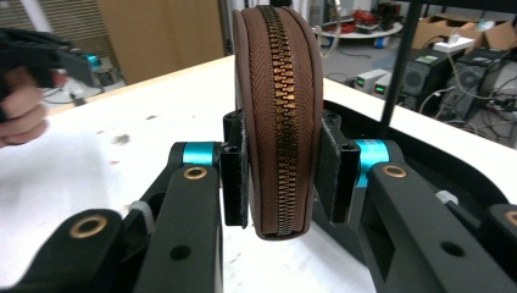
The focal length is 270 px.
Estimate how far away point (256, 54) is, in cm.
8.8
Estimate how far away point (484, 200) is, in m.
0.244
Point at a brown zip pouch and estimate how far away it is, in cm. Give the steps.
Pixel: (278, 71)
Edges: (246, 125), (321, 118)
Size in pixels = √((321 − 246)² + (125 − 118)²) = 75 px
True size ≈ 2.6 cm
Depth = focal length × true size / size in pixels = 270 × 2.6 / 75 = 9.4 cm
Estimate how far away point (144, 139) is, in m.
0.389
